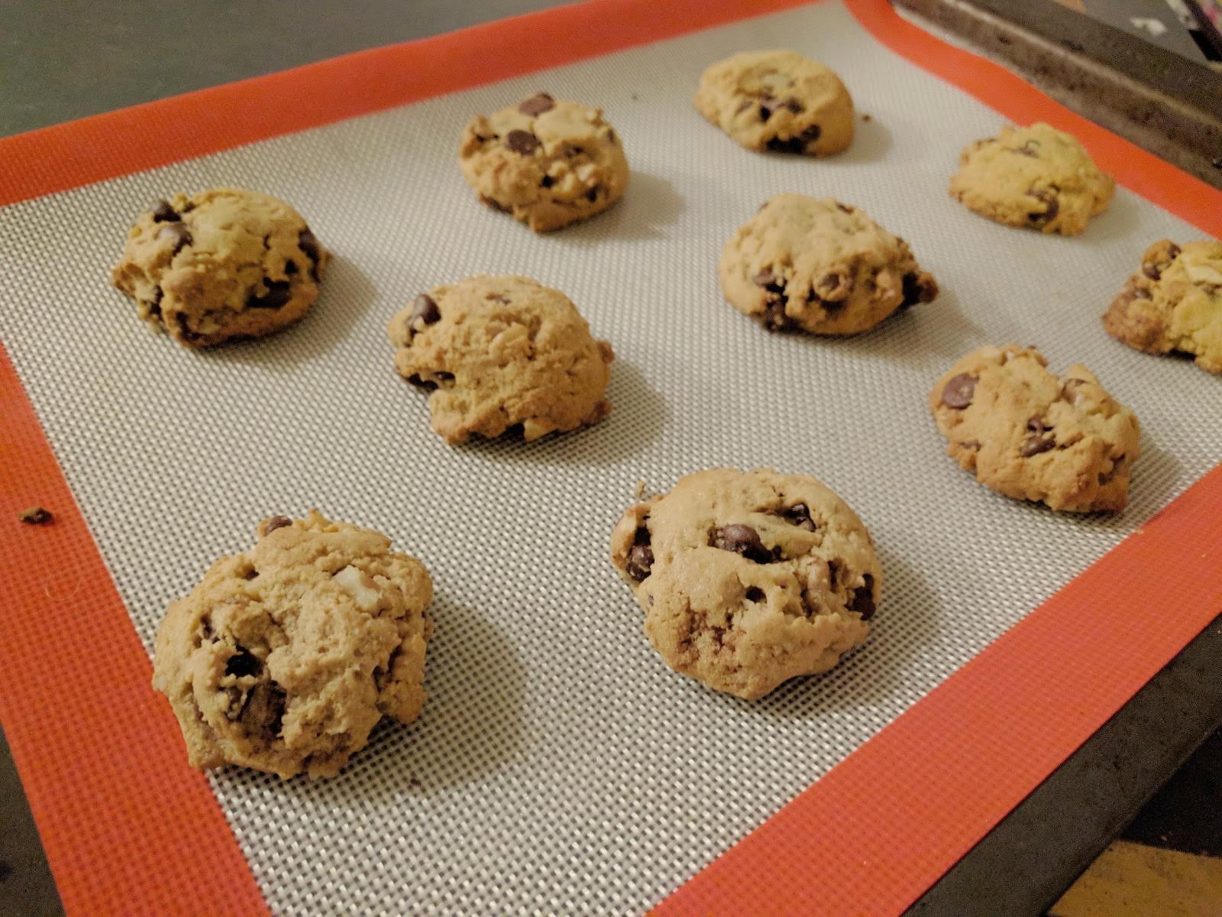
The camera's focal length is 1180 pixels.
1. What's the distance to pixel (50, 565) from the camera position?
0.263 meters
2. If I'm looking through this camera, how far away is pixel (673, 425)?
0.318 meters
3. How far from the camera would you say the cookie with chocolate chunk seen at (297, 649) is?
0.244 meters
